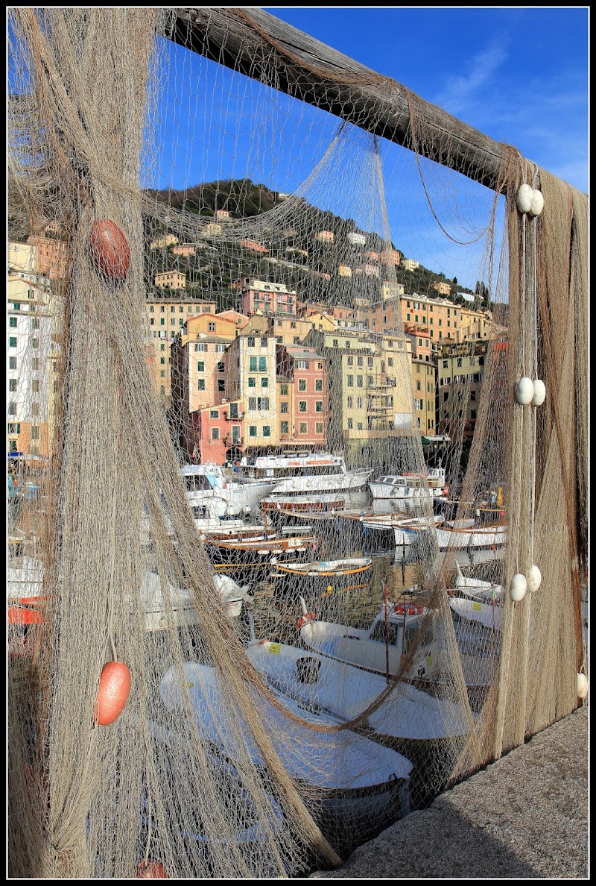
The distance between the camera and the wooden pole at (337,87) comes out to 214 centimetres.
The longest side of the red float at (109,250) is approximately 14 centimetres.
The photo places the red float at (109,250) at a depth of 165 centimetres.
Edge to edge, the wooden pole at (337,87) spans 15 centimetres.
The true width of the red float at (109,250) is 9 centimetres.
